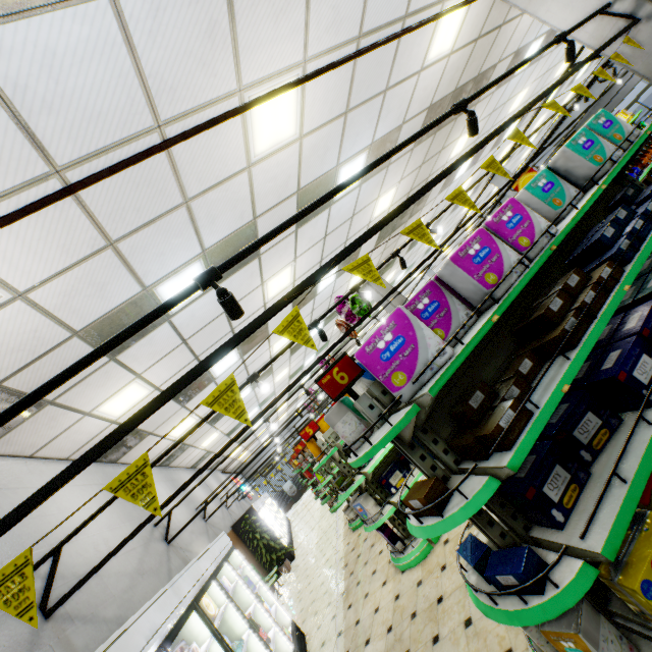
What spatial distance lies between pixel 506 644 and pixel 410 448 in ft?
6.25

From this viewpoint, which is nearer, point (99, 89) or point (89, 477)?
point (99, 89)

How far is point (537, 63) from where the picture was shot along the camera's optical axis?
9.59 m

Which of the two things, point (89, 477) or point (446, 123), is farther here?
point (446, 123)

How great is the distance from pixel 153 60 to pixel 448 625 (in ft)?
18.7

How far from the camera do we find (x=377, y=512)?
192 inches

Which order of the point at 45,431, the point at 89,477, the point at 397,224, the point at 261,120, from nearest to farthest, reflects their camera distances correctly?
1. the point at 261,120
2. the point at 45,431
3. the point at 89,477
4. the point at 397,224

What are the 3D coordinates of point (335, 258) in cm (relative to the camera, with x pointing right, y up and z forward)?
(6, 45, 217)

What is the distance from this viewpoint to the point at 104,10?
2084 millimetres

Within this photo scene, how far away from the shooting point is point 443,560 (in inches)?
165

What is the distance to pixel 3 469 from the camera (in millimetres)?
4145

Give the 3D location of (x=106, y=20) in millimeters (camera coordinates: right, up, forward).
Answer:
(-1431, 1989, 2125)

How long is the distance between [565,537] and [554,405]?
0.78 metres

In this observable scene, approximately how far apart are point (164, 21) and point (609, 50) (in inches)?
239

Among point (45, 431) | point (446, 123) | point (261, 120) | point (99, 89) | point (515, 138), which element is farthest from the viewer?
point (446, 123)

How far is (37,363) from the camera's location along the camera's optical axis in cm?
365

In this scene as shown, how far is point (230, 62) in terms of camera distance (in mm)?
2912

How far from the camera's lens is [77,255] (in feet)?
10.2

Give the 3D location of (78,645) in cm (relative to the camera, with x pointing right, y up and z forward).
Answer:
(-242, -313, 320)

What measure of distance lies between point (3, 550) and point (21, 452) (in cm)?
168

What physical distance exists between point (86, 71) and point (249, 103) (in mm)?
1103

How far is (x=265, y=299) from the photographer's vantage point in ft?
22.9

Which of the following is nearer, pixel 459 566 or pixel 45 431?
pixel 459 566
